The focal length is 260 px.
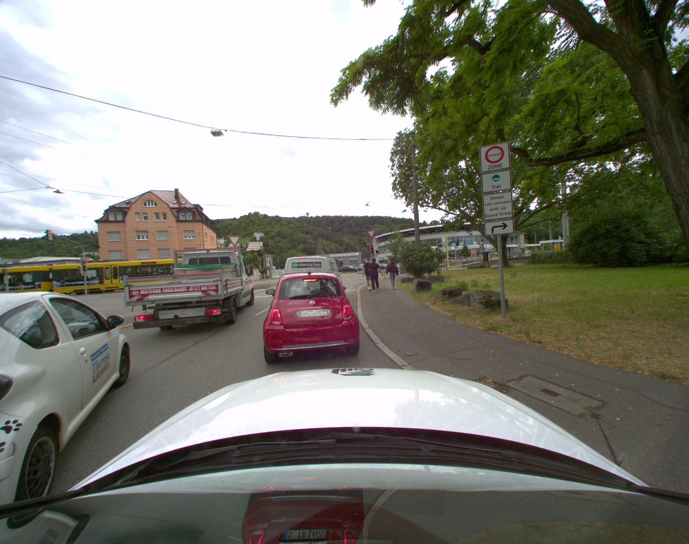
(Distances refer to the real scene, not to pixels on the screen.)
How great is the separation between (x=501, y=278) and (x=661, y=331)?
33.9ft

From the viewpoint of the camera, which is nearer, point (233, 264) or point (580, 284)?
point (233, 264)

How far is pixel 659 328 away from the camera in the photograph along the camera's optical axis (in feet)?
14.0

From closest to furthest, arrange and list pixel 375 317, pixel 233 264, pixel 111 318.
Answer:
pixel 111 318 < pixel 375 317 < pixel 233 264

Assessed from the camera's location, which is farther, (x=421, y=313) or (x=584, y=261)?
(x=584, y=261)

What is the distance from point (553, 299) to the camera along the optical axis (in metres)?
7.16

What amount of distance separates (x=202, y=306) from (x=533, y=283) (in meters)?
12.8

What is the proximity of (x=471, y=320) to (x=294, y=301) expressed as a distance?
4.26 metres

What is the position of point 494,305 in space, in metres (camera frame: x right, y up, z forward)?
(3.65, -0.87, 6.50)

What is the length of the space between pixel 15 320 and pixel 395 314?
6899mm

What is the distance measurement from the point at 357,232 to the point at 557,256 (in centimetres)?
2549

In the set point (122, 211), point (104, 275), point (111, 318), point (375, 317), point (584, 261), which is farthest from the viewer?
point (122, 211)

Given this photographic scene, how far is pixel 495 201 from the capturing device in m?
5.87

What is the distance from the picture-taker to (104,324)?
3.24 metres

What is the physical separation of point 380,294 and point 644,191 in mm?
20901

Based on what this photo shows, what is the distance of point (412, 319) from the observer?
6.71 metres

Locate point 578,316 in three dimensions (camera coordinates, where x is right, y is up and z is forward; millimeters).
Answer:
(4669, -921, 5264)

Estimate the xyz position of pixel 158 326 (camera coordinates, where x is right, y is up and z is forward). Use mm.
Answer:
(-4619, -1327, 6232)

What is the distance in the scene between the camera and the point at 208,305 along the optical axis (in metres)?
6.70

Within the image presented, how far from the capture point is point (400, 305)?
8.87 metres

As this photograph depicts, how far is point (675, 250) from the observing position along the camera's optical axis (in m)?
16.0

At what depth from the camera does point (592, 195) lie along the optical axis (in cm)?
1834

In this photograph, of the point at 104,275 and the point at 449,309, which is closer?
the point at 449,309
